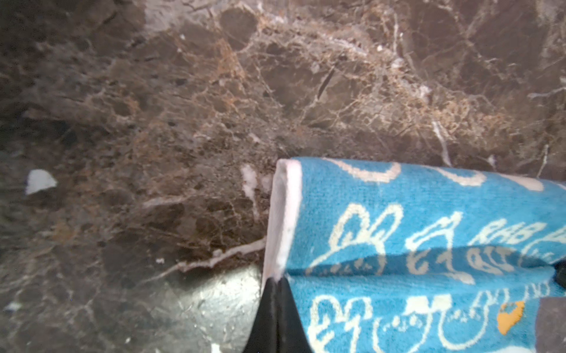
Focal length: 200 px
| range to pixel 216,254 | 10.3 centimetres |
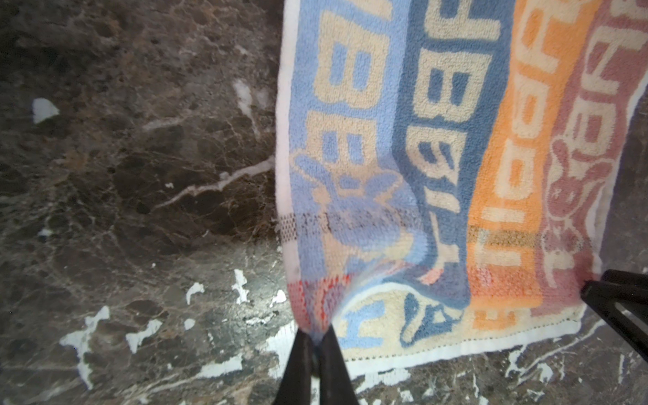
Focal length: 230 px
| range to pixel 509,292 | 16.8 centimetres |
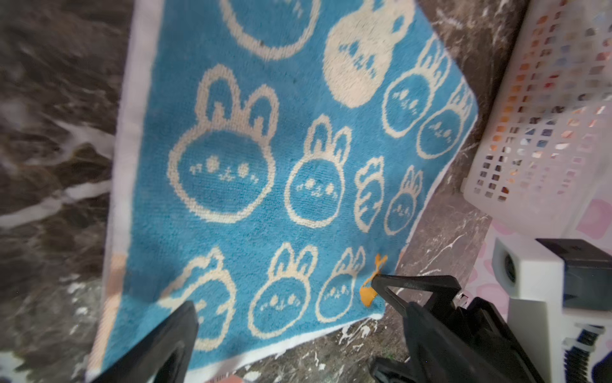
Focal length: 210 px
| range to pixel 107,20 | 7.4 centimetres |
